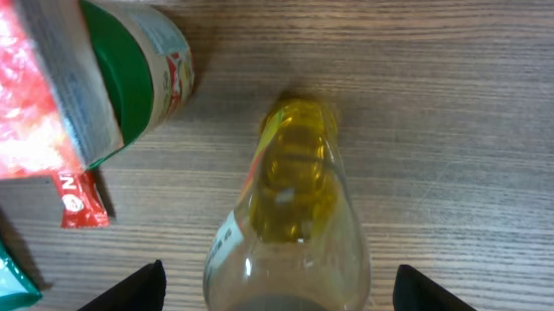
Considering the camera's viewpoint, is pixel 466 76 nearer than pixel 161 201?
Yes

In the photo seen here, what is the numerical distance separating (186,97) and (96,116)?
0.286 feet

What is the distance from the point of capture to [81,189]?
0.733ft

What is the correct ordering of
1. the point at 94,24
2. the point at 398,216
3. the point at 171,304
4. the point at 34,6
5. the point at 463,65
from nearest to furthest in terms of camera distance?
the point at 34,6, the point at 94,24, the point at 463,65, the point at 398,216, the point at 171,304

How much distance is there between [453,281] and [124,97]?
0.246 metres

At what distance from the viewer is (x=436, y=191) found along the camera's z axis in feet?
0.686

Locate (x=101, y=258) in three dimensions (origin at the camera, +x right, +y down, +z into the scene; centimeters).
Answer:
(-14.1, 8.2, 25.9)

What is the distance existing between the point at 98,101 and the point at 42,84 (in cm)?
1.7

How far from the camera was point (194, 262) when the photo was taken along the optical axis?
0.251m

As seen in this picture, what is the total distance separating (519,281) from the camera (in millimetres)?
230

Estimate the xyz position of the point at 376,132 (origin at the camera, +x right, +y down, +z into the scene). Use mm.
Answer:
(60, -14, 198)

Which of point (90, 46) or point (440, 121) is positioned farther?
point (440, 121)

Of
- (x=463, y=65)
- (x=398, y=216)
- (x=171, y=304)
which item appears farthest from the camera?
(x=171, y=304)

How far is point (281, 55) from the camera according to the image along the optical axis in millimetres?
186

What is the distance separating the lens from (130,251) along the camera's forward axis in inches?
9.98

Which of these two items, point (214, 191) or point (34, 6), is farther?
point (214, 191)

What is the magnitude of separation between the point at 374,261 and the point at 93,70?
21.0cm

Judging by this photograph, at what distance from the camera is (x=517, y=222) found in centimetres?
21.2

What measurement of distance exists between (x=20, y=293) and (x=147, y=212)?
0.148 meters

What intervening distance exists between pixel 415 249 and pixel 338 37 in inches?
6.01

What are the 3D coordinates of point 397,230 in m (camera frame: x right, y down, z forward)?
(0.083, 0.052, 0.223)

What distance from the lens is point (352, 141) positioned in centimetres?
20.1

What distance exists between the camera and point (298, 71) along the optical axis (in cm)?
18.9
